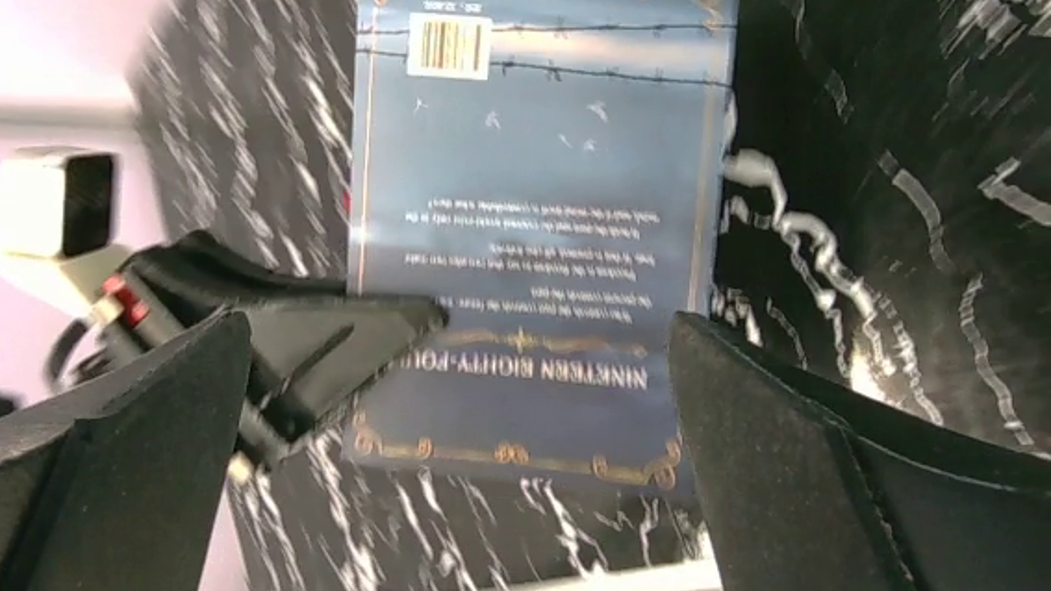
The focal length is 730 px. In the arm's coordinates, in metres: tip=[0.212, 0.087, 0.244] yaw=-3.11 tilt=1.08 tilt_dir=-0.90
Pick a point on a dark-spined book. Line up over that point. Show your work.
Dark-spined book: at (542, 95)
Where the gripper would land: (880, 251)
Offset right in the picture ≈ -0.080 m
Offset up in the picture ≈ 0.064 m
Picture right, in the arm's axes = (cos(yaw), sin(yaw)) = (cos(-3.11), sin(-3.11)) = (-1.000, -0.032)
Picture up, in the arm's axes = (-sin(yaw), cos(yaw)) = (0.032, -1.000)
Move = offset right × picture right + offset up × picture up = -0.080 × (-1.000, -0.032) + 0.064 × (0.032, -1.000) = (0.082, -0.061) m
New position = tip + move = (0.212, 0.087) + (0.082, -0.061) = (0.294, 0.026) m
Distance to move = √(0.082² + (-0.061)²) = 0.102 m
Lined up before the move (within 0.02 m)? 0.102 ≥ 0.02, so no
